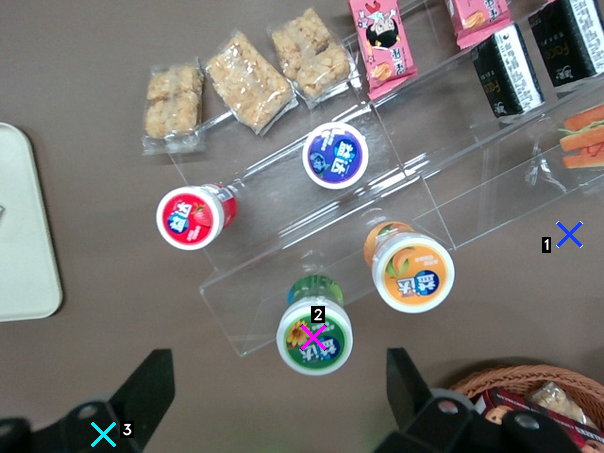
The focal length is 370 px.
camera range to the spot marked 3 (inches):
3.4
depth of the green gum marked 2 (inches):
10.2
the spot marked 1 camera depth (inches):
18.5
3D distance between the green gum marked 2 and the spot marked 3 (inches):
7.2
